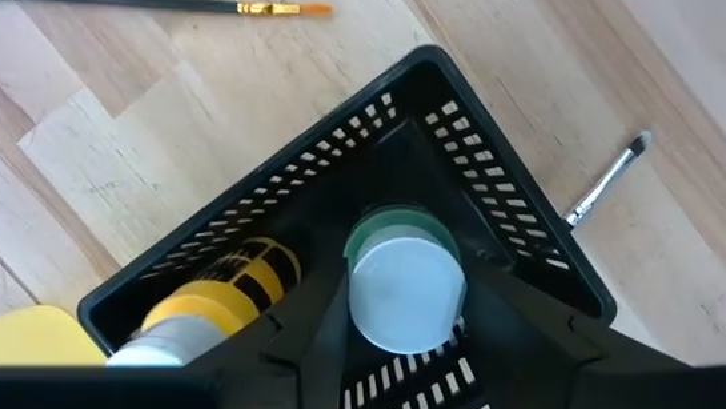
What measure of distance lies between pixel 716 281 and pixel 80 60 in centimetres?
30.6

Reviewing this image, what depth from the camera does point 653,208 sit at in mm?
191

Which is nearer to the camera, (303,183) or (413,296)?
(413,296)

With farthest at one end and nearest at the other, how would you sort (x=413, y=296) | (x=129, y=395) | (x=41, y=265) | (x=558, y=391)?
(x=41, y=265) > (x=413, y=296) > (x=558, y=391) > (x=129, y=395)

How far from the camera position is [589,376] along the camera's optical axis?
5.6 centimetres

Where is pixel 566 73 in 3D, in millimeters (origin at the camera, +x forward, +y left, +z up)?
(185, -89, 57)

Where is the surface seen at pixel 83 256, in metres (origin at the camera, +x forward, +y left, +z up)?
(0.205, 0.133, -0.025)

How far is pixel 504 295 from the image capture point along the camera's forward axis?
8.2 centimetres

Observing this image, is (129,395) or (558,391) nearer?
(129,395)

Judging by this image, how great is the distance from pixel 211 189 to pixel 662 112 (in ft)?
0.669

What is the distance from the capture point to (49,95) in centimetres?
19.5

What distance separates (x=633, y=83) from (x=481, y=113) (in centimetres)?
9.6

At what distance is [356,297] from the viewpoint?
3.78 inches

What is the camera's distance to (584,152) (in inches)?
7.44

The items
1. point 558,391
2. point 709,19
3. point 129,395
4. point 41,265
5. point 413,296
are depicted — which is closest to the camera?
point 129,395

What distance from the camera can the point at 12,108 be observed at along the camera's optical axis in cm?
19.6

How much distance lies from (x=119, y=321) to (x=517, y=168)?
0.150 m

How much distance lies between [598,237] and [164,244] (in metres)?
0.181

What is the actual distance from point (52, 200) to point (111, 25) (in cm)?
8.5

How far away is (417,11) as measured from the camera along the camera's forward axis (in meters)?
0.184

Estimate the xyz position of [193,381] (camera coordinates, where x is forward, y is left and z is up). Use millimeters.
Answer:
(35, 14, -14)

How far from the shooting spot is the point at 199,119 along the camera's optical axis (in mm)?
194

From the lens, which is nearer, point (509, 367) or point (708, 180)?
point (509, 367)
